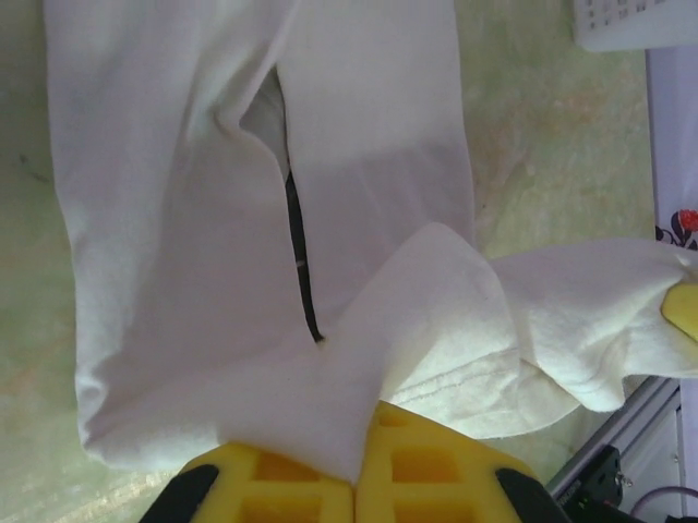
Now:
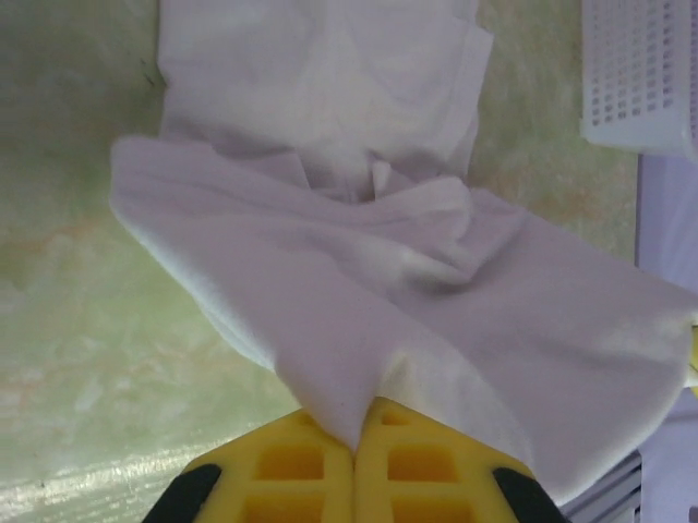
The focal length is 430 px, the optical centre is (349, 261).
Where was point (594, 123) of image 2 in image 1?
[590, 27]
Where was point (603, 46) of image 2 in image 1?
out of view
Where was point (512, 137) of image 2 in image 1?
[497, 77]
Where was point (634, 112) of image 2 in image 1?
[637, 8]
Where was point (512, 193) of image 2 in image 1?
[507, 142]
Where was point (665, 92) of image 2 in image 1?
out of view
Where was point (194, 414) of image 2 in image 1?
hidden
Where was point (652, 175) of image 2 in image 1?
[663, 60]
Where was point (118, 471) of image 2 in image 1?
out of view
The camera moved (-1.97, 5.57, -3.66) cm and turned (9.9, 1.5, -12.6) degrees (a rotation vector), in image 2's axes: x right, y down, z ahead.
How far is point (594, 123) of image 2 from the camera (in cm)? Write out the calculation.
Same point in image 1: (590, 27)
Lens distortion: small
Corrected for the turn = (590, 27) rotated by (-9.9, -1.5, 12.6) degrees = (595, 169)
Disparity in y = 169 - 123 = 46 px
Pixels from centre = 169 - 261 = -92 px
Depth = (focal length * move down - pixels from centre * move ahead) / disparity = (430 * 5.57 - (-92) * (-3.66)) / 46 = (2395.1 - 336.72) / 46 = 2058.38 / 46 = 44.7 cm
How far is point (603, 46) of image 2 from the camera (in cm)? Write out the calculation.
Same point in image 1: out of view, so can't triangulate
Estimated depth ≈ 43.0 cm
